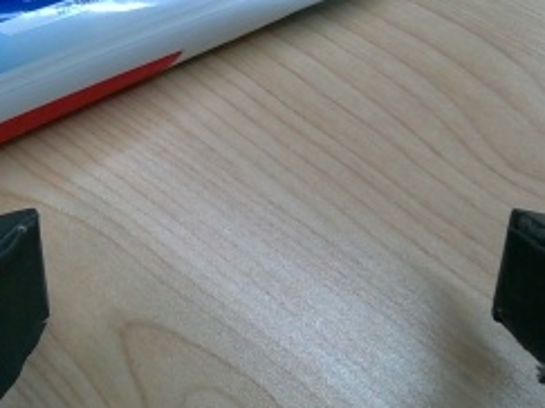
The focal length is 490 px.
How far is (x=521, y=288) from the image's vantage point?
0.283 ft

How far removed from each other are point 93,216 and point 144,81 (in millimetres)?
46

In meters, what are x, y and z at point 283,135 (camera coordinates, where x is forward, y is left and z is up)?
(0.134, -0.003, 0.019)

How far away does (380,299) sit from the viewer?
0.11 meters

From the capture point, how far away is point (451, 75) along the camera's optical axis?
147 mm

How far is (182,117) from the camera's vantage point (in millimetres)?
136

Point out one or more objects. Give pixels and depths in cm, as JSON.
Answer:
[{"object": "tabletop", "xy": [425, 133], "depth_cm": 13.6}]

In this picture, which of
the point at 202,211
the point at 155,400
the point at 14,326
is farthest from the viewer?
the point at 202,211

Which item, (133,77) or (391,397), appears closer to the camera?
(391,397)

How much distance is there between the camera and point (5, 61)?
0.11 meters

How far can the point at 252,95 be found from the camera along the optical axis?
14.0 cm

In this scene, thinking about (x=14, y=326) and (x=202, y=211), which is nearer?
(x=14, y=326)

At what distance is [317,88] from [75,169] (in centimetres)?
7.2

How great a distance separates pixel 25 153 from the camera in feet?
0.42

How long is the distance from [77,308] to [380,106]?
9.6 cm

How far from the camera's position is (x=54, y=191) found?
4.84 inches

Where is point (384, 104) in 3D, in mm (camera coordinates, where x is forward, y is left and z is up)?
(141, -31, 28)

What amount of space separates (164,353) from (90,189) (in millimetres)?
47
